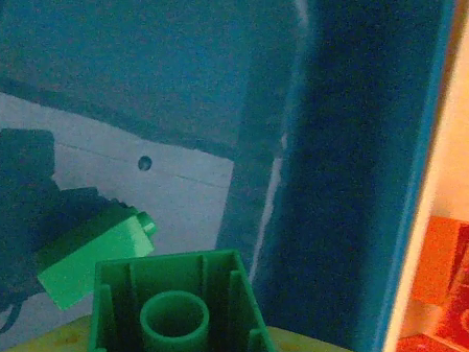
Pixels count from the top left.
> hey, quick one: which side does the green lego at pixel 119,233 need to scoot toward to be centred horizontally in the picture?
right
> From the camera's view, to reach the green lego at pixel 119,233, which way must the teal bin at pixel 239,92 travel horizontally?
left
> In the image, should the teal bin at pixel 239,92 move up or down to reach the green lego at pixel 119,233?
down
